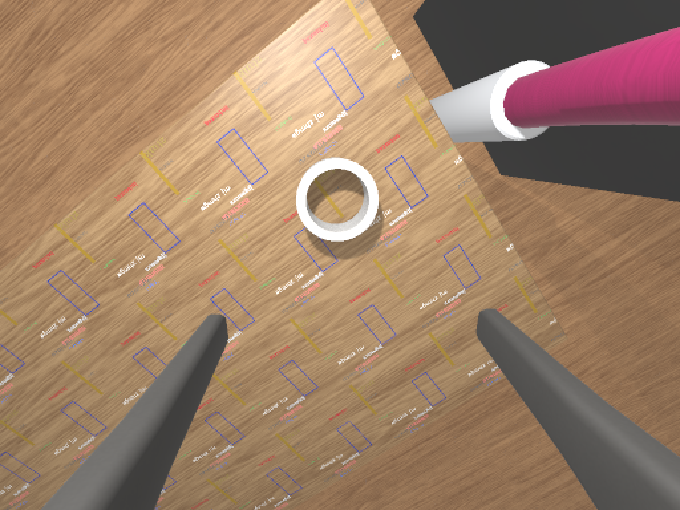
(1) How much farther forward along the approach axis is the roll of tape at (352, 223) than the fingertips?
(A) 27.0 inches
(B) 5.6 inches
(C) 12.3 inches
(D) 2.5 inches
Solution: C
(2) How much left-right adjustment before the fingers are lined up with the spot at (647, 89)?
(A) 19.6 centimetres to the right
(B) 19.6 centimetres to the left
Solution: A
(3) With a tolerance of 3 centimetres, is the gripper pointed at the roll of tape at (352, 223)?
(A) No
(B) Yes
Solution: A
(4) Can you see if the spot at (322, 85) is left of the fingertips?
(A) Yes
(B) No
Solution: A
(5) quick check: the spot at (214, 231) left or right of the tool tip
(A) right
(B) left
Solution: B
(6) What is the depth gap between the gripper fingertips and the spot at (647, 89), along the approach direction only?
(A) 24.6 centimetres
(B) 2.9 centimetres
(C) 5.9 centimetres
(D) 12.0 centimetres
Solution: D
